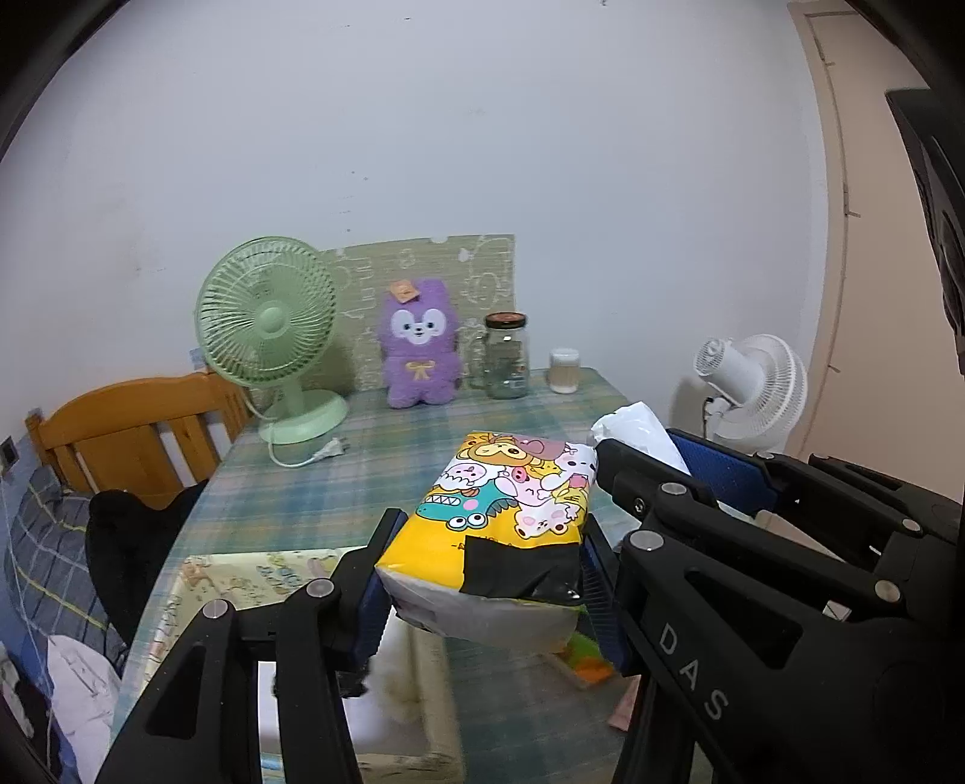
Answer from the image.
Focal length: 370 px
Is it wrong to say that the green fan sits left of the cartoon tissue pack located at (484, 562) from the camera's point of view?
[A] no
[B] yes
A
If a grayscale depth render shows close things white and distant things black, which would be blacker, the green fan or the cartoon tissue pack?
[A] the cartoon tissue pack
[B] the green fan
B
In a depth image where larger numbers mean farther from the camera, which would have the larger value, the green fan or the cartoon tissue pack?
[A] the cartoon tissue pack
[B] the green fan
B
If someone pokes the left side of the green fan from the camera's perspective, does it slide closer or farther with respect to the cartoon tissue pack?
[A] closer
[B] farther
A
